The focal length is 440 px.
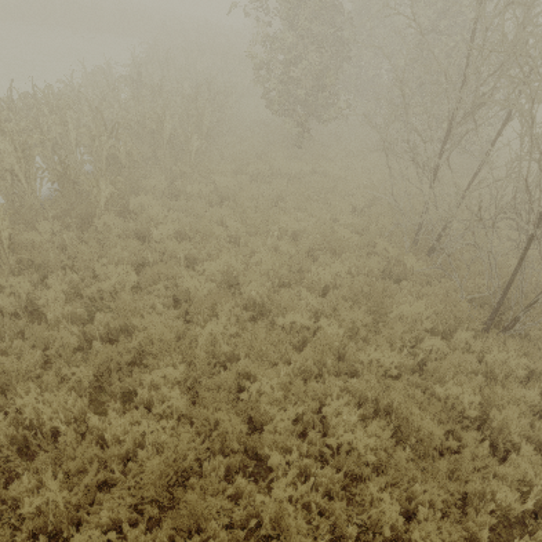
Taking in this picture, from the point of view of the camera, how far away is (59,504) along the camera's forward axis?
4.37 meters

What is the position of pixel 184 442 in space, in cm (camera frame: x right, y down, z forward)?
(-97, 195, 495)

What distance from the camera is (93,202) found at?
9.65 m

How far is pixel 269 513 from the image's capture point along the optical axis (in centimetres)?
445

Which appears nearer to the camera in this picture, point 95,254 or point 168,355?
point 168,355

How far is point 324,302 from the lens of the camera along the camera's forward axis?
7.93 m

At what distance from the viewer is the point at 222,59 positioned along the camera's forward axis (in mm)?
21377

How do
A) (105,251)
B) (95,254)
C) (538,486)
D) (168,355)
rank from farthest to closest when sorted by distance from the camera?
(105,251), (95,254), (168,355), (538,486)

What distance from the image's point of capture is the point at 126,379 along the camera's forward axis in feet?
20.0

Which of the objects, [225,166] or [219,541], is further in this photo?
[225,166]

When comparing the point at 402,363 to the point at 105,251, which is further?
the point at 105,251

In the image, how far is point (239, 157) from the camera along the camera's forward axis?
13.7 m

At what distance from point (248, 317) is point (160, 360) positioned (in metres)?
1.82

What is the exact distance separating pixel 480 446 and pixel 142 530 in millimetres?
4164

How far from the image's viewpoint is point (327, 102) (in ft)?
52.8

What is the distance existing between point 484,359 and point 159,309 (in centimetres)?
527

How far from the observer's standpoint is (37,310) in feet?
24.7

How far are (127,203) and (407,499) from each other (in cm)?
883

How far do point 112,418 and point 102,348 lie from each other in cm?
134

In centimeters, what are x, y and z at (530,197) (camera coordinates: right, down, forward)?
(391, -109, 641)

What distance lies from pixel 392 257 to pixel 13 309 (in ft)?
23.0

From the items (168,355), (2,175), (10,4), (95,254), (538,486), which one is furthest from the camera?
(10,4)
